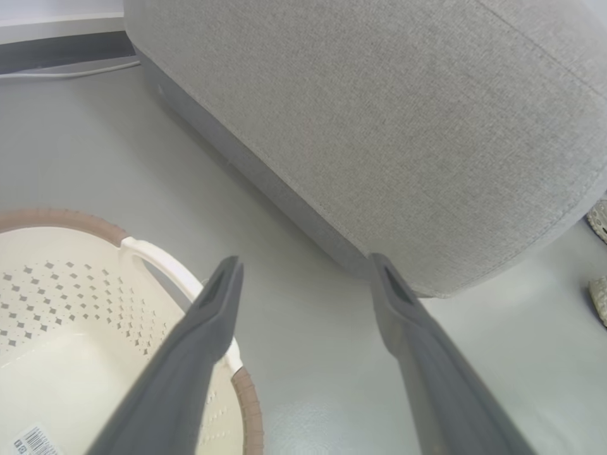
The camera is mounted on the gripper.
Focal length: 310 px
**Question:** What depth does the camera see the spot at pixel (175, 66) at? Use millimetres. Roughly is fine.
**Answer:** 366 mm

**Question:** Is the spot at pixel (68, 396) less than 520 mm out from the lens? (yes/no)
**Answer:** Yes

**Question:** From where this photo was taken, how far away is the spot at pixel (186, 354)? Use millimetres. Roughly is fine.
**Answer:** 69 mm

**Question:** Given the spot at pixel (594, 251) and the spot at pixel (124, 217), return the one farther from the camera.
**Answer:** The spot at pixel (594, 251)

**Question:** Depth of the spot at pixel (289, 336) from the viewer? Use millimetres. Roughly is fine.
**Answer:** 365 mm

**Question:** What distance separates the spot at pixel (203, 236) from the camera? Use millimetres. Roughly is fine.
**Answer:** 403 mm

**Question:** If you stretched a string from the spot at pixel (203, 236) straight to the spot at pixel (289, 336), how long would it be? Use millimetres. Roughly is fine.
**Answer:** 168 mm

